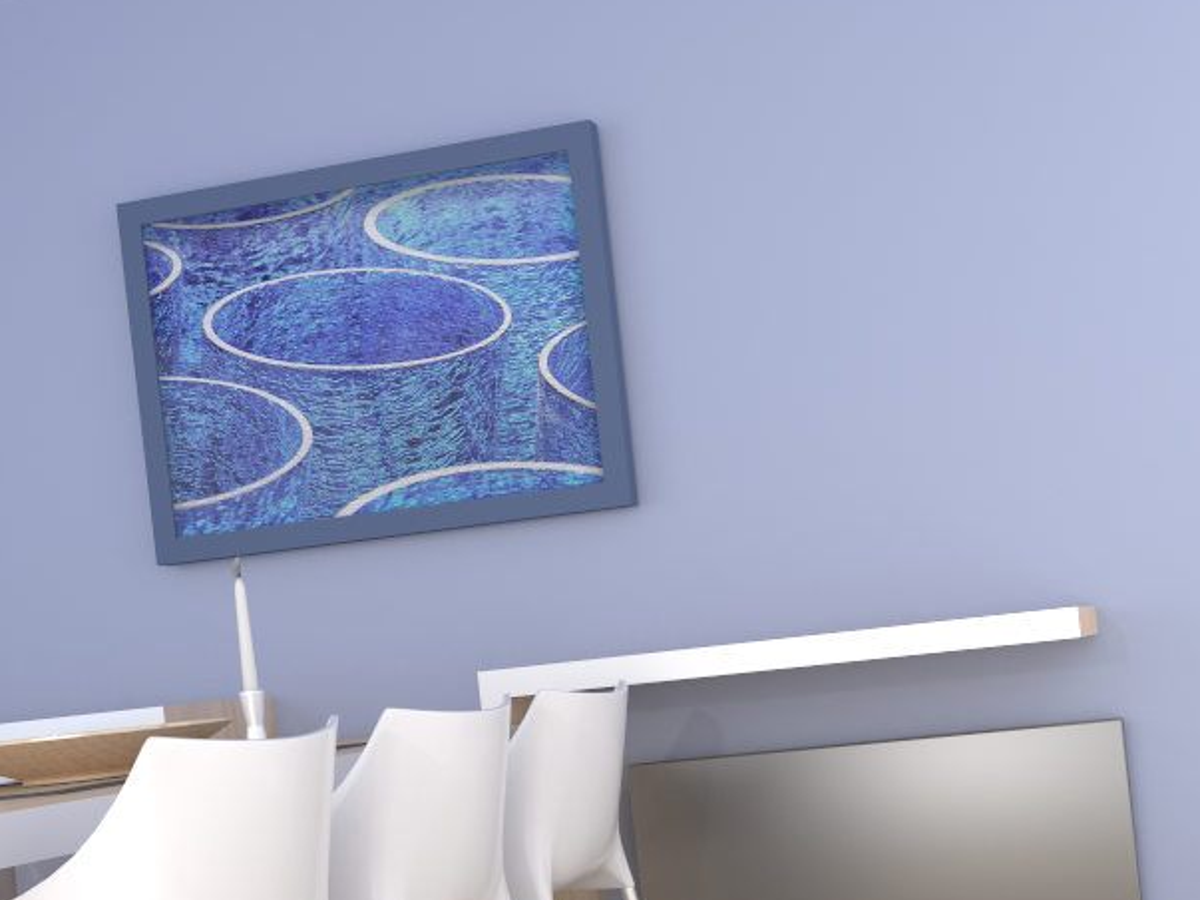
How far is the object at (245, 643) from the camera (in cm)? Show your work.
Edge pixels: (239, 557), (255, 739)
True size ~ 30.3 cm
Size in pixels = sqrt((255 - 239)**2 + (739 - 557)**2) = 183 px
Focal length ~ 1760 px
Distance from the camera = focal length * true size / size in pixels = 1760 * 30.3 / 183 = 291.4 cm
